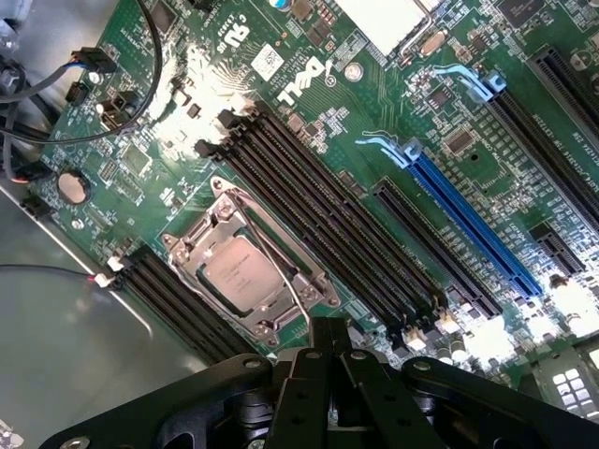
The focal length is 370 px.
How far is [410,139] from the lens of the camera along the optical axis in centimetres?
17.3

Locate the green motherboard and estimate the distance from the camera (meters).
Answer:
[468, 140], 0.166 meters

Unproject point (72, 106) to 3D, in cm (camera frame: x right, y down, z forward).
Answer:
(-13.0, -7.1, 21.0)

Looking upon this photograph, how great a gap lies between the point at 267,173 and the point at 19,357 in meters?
0.169

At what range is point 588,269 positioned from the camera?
0.572 ft

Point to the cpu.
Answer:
[241,273]

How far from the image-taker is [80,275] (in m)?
0.250

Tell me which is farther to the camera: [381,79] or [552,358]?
[552,358]

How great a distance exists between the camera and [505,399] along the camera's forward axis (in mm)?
86

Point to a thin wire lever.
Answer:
(285, 282)

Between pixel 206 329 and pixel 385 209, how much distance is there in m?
0.149

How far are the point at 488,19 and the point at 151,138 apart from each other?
0.578 feet

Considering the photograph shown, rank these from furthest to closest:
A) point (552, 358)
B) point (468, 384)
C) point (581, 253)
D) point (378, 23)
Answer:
point (552, 358) → point (581, 253) → point (378, 23) → point (468, 384)

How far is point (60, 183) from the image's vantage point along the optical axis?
23.6 cm

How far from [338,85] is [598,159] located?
4.60 inches

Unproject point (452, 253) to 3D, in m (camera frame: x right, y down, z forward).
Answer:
(0.077, 0.013, 0.185)

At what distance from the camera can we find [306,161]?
0.609ft

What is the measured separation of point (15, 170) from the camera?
0.217 meters

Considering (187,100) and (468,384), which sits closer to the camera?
(468,384)

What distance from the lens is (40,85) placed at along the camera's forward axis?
16.9 cm
